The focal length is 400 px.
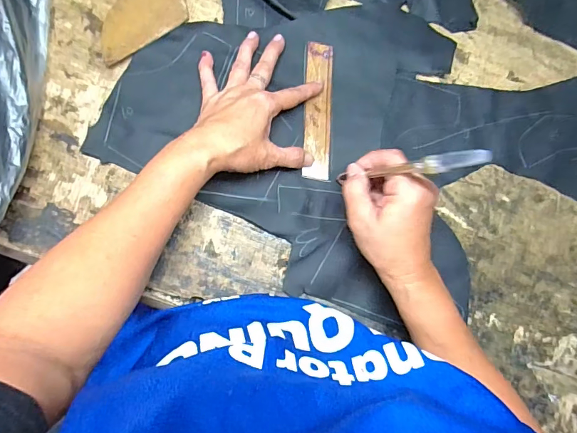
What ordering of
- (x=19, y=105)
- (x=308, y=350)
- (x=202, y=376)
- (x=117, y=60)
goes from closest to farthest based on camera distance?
(x=202, y=376) → (x=308, y=350) → (x=19, y=105) → (x=117, y=60)

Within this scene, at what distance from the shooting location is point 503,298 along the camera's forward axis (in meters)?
0.40

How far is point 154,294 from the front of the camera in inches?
14.44

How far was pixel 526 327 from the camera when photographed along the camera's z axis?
0.40m

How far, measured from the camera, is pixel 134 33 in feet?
1.25

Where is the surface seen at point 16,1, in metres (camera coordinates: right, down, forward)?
(-0.230, -0.182, 0.340)

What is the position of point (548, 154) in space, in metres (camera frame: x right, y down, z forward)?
(0.271, -0.065, 0.419)

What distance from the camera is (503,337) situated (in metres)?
0.39

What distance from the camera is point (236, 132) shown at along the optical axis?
1.075 feet

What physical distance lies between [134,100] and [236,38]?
0.12 metres

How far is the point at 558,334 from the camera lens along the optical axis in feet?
1.31

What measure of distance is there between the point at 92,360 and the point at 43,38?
0.948ft

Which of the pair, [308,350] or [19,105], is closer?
[308,350]

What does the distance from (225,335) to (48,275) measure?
0.429ft

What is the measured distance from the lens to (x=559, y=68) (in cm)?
43.2

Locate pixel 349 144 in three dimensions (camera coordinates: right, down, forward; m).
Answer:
(0.059, -0.070, 0.392)

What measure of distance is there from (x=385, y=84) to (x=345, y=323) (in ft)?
0.80

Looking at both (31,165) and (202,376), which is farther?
(31,165)

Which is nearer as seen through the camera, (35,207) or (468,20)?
(35,207)

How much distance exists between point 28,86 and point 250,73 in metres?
0.19

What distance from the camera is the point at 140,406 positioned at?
18.4 centimetres

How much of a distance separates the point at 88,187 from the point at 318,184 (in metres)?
0.21

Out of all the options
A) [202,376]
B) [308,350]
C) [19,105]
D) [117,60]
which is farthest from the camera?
[117,60]
